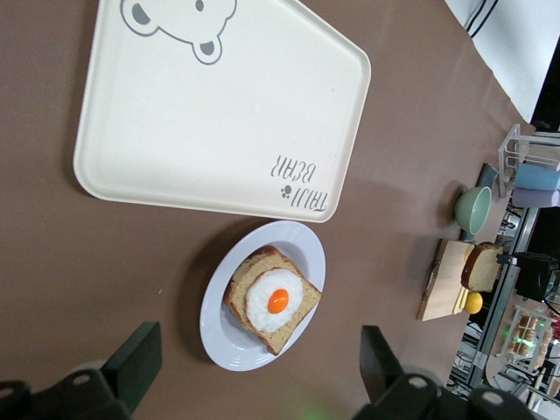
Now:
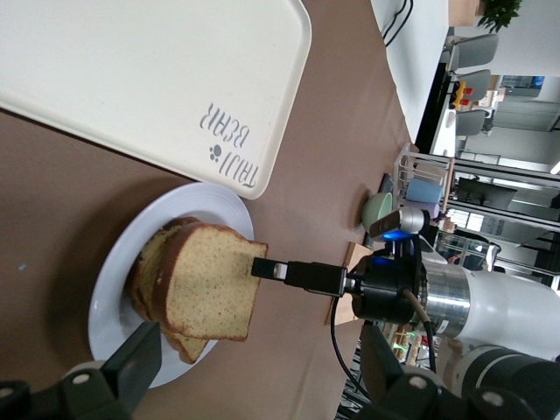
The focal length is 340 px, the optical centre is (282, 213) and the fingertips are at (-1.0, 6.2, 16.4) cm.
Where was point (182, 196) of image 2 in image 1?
[259, 234]
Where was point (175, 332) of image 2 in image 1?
[260, 332]
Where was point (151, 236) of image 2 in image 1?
[239, 264]
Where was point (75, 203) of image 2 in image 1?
[186, 248]
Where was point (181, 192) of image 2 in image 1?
[257, 232]
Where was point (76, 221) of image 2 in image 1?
[188, 260]
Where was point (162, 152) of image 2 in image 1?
[242, 202]
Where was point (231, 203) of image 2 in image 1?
[300, 232]
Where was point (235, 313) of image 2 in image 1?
[297, 322]
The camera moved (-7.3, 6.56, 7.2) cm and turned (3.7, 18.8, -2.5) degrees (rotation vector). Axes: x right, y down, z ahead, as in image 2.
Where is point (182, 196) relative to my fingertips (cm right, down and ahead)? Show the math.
Match in image 1: (259, 234)
Lens distortion: small
Without the rotation = (259, 234) rotated by (-3.7, -18.8, 2.5) degrees = (138, 255)
Shift in y = 255 - 196 = 59 px
Pixels from centre = 255 - 213 = 42 px
Depth = (focal length * move down - pixels from centre * move ahead) / shift = (340 * 6.56 - 42 * 7.2) / 59 = (2230.4 - 302.4) / 59 = 1928 / 59 = 32.7 cm
Right of the camera = (x - centre x) * depth / focal length = (182 - 282) * 32.7 / 340 = -9.6 cm
Down from the camera = (y - centre y) * depth / focal length = (196 - 213) * 32.7 / 340 = -1.6 cm
From the fingertips = (right, down, depth) - fingertips = (-9.6, -1.6, 32.7) - (-1.0, 6.2, 16.4) = (-8.6, -7.8, 16.3) cm
Would the fingertips close on that exact spot? no
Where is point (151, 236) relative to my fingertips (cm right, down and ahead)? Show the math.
Match in image 1: (239, 264)
Lens distortion: small
Without the rotation = (239, 264) rotated by (-3.7, -18.8, 2.5) degrees = (112, 289)
Shift in y = 289 - 236 = 53 px
Pixels from centre = 289 - 213 = 76 px
Depth = (focal length * move down - pixels from centre * move ahead) / shift = (340 * 6.56 - 76 * 7.2) / 53 = (2230.4 - 547.2) / 53 = 1683.2 / 53 = 31.8 cm
Right of the camera = (x - centre x) * depth / focal length = (151 - 282) * 31.8 / 340 = -12.3 cm
Down from the camera = (y - centre y) * depth / focal length = (236 - 213) * 31.8 / 340 = 2.2 cm
From the fingertips = (right, down, depth) - fingertips = (-12.3, 2.2, 31.8) - (-1.0, 6.2, 16.4) = (-11.3, -4.0, 15.4) cm
Would the fingertips close on that exact spot? no
